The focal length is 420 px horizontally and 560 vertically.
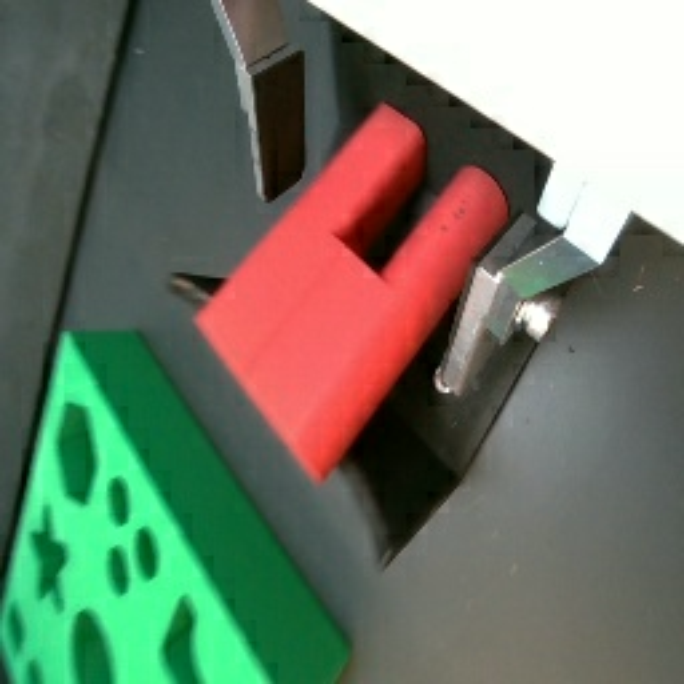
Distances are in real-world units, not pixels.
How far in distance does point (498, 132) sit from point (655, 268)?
6.7cm

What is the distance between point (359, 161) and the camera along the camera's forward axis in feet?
0.532

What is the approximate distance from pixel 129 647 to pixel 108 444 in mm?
89

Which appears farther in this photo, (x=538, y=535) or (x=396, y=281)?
(x=538, y=535)

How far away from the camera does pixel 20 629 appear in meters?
0.336

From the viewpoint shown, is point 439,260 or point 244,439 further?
point 244,439

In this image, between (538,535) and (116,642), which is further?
(116,642)

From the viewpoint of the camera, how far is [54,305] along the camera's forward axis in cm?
36.6

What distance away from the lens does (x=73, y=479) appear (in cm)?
28.4

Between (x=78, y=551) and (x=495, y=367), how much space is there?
0.269 meters

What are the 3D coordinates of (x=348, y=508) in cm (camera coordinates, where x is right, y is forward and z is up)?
(0.8, 21.6, -6.4)

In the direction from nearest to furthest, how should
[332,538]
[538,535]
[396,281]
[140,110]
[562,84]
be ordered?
[562,84], [396,281], [538,535], [332,538], [140,110]

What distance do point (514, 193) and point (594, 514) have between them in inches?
3.75

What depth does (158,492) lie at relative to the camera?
224mm

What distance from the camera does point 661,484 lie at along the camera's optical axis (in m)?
0.146

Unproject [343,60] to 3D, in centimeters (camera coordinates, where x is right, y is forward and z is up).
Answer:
(0.4, 18.0, 9.2)

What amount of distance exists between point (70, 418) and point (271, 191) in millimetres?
214

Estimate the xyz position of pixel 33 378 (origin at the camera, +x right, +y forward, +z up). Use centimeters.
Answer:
(-28.0, 38.5, -2.3)

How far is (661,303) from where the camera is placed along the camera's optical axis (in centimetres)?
14.5

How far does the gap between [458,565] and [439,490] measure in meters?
0.041

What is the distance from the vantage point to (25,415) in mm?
396

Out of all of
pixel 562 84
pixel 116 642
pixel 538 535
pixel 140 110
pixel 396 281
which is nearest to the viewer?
pixel 562 84

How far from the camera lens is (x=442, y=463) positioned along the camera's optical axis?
0.180m
